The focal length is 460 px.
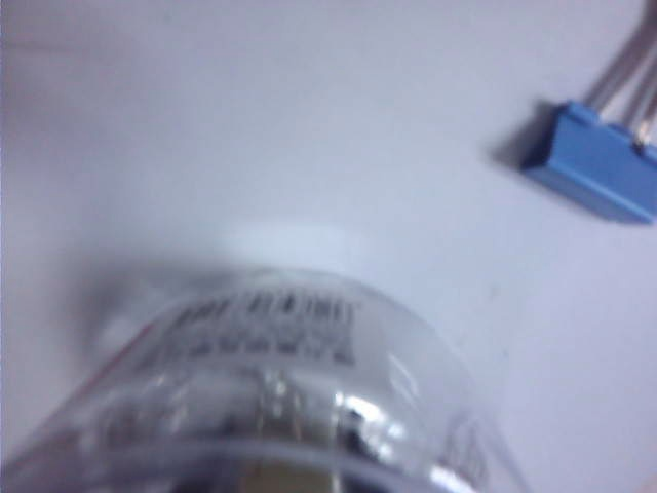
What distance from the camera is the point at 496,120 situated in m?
0.098

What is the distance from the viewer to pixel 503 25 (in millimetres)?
94

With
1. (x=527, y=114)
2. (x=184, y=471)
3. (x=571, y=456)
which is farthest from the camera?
(x=571, y=456)

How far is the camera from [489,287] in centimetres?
10.8

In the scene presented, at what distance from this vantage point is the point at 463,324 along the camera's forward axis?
0.110 m

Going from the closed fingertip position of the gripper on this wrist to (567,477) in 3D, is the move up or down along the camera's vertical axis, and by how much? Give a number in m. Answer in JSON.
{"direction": "down", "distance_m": 0.021}

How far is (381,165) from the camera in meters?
0.101

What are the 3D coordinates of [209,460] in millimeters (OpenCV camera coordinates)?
(-23, 38, 83)

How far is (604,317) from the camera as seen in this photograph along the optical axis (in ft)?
0.358

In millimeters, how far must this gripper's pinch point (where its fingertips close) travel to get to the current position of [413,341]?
34

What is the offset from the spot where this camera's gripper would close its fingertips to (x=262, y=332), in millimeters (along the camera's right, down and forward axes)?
(-5, -22, -5)

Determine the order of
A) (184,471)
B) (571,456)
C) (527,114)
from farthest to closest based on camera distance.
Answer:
(571,456) → (527,114) → (184,471)

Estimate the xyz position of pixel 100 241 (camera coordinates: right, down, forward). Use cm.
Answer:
(-5.4, -0.1, 10.7)

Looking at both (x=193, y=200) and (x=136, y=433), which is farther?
(x=193, y=200)

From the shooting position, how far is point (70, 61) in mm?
97

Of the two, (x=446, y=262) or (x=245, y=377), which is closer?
(x=245, y=377)

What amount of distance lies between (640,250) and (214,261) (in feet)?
0.316

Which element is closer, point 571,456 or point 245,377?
point 245,377

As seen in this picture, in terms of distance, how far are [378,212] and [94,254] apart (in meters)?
0.066

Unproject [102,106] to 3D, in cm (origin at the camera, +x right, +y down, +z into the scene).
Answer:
(-5.0, -3.0, 9.9)

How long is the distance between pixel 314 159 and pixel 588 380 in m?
0.084

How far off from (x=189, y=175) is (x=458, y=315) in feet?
0.227

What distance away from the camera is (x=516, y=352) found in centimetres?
11.2

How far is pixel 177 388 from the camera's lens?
8.4cm

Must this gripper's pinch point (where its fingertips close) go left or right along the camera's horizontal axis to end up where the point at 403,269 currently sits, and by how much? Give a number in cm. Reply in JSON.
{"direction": "right", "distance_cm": 2.5}

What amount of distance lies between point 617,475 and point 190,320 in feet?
0.374

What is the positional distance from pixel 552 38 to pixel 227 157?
7.1 cm
